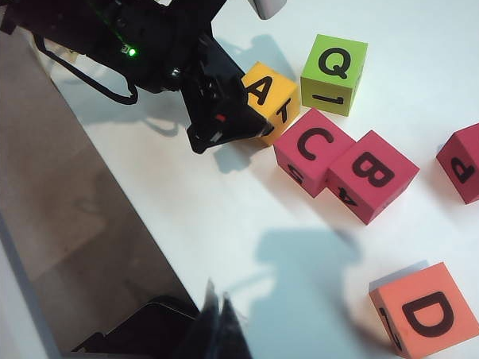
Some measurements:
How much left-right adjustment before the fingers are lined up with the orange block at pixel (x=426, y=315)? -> right: 126 mm
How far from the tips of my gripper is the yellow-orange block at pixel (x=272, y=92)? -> 266 mm
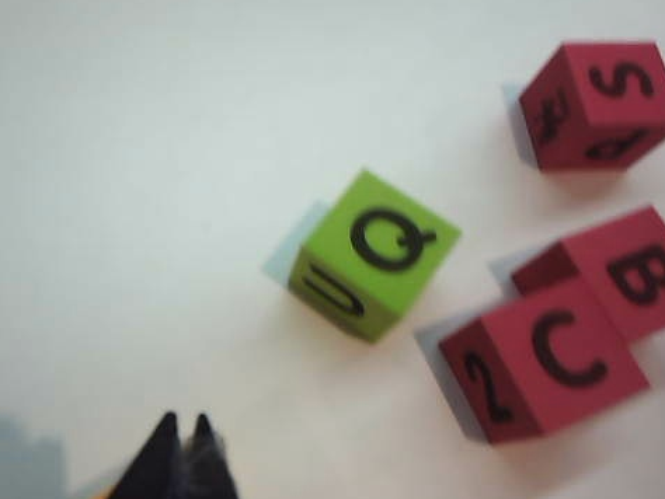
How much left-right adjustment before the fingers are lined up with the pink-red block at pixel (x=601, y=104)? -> right: 179 mm
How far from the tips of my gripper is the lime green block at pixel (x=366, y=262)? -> 181 mm
